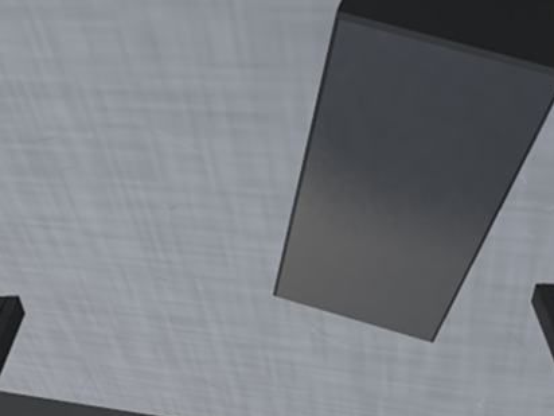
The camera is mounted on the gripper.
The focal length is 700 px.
1. What distance separates the box at 425,104 from the camera?
approximately 10.4cm
2. What distance separates the spot at pixel 215,260 from the camera?
approximately 25.0cm
3. What distance separates the spot at pixel 24,391 from the camera?
approximately 34.9cm
4. What distance separates the spot at pixel 45,218 from the camera?
approximately 25.8cm
5. What distance separates the spot at pixel 287,325 from the camera?
approximately 26.4cm
6. What distance separates the spot at pixel 144,109 from the camera?
approximately 21.3cm
